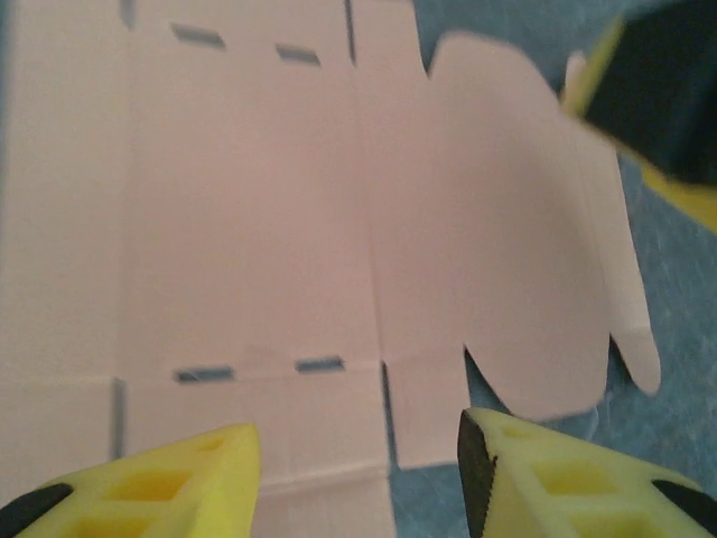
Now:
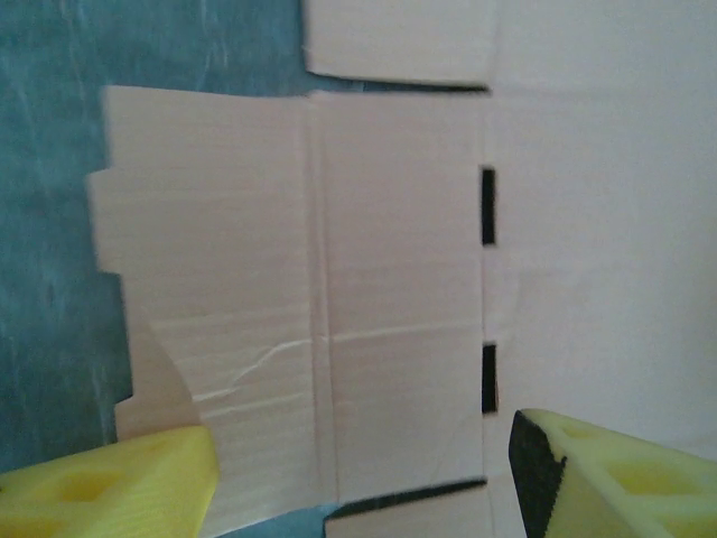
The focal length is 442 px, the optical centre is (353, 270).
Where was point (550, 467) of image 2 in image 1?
on the gripper
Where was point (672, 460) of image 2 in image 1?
on the gripper
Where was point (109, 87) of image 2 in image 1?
out of view
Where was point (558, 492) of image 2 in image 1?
on the gripper
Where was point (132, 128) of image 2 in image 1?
out of view
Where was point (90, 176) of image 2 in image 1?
out of view
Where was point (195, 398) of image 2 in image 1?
out of view
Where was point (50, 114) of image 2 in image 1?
out of view
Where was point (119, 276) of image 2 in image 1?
out of view
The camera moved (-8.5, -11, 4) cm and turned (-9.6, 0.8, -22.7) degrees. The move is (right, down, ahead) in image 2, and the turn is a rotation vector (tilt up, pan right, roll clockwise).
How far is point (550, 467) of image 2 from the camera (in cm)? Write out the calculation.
Match in image 1: it moves with the camera, so can't triangulate
Depth ≈ 7.5 cm
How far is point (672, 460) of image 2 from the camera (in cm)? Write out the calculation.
Match in image 1: it moves with the camera, so can't triangulate
Depth ≈ 6.8 cm
